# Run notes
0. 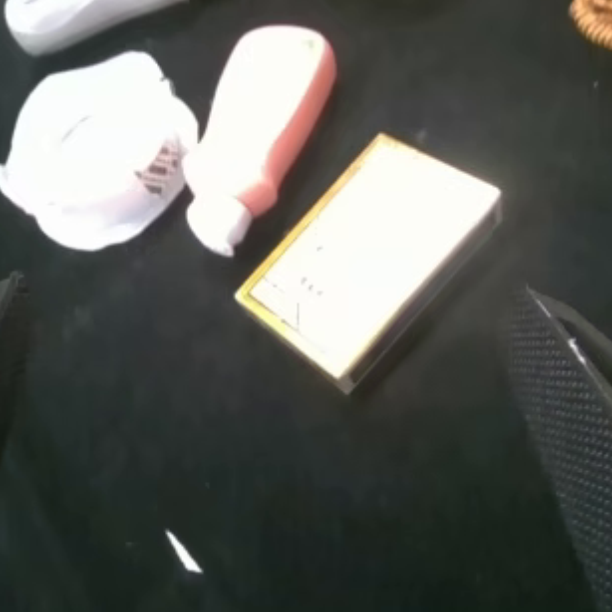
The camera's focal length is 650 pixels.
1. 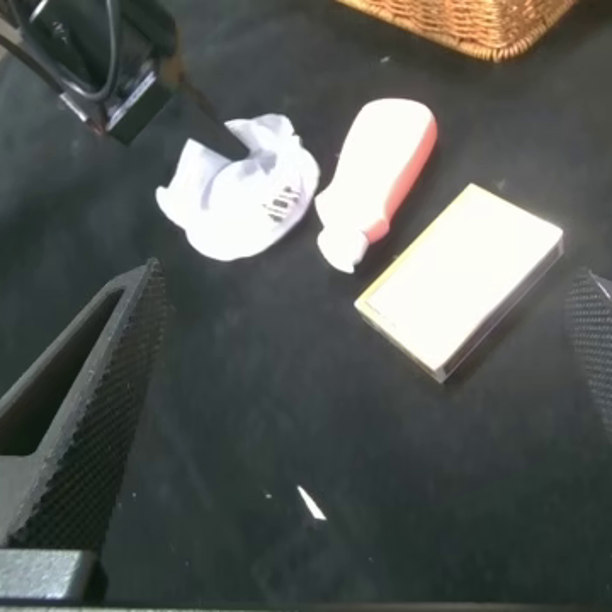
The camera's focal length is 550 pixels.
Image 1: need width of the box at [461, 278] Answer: 64 millimeters
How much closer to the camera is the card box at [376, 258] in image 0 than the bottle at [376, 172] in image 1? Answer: 70 millimeters
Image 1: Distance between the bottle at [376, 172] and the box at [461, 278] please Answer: 87 millimeters
